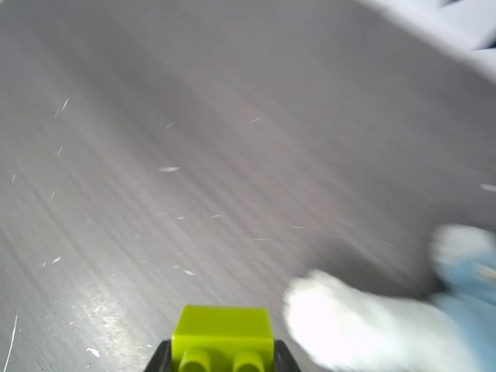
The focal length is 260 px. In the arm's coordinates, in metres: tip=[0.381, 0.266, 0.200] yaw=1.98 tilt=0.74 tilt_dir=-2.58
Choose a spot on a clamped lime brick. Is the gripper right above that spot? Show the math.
Clamped lime brick: pixel (223, 339)
Going straight down, the gripper lands at: (228, 353)
Error right in the picture ≈ 0.000 m
Error up in the picture ≈ 0.008 m
Picture right, in the arm's axes = (cos(yaw), sin(yaw)) = (cos(1.98), sin(1.98)) = (-0.398, 0.917)
Picture up, in the arm's axes = (-sin(yaw), cos(yaw)) = (-0.917, -0.398)
Move = error right × picture right + error up × picture up = 0.000 × (-0.398, 0.917) + 0.008 × (-0.917, -0.398) = (-0.007, -0.003) m
Goal = tip + move = (0.381, 0.266) + (-0.007, -0.003) = (0.374, 0.263) m
Distance to move = √((-0.007)² + (-0.003)²) = 0.008 m
Lined up (within 0.02 m)? 0.008 < 0.02, so yes
